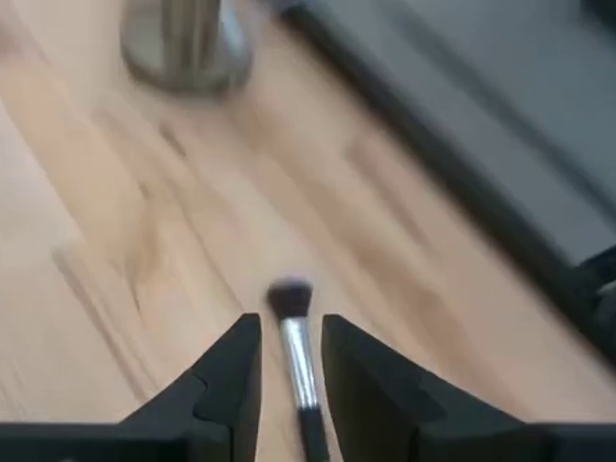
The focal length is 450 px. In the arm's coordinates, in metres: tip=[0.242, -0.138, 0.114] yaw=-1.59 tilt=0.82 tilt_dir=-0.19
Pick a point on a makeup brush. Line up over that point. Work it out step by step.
Makeup brush: pixel (301, 373)
Spot straight below the gripper: (223, 401)
Gap right in the picture ≈ 0.042 m
Gap up in the picture ≈ 0.015 m
Picture right, in the arm's axes = (cos(yaw), sin(yaw)) = (cos(-1.59), sin(-1.59)) = (-0.019, -1.000)
Picture up, in the arm's axes = (-sin(yaw), cos(yaw)) = (1.000, -0.019)
Move = gap right · picture right + gap up · picture up = 0.042 · (-0.019, -1.000) + 0.015 · (1.000, -0.019) = (0.014, -0.042) m
Goal = tip + move = (0.242, -0.138) + (0.014, -0.042) = (0.256, -0.180) m
Length of the move = √(0.014² + (-0.042)²) = 0.044 m
Lined up before moving (within 0.02 m)? 0.044 ≥ 0.02, so no
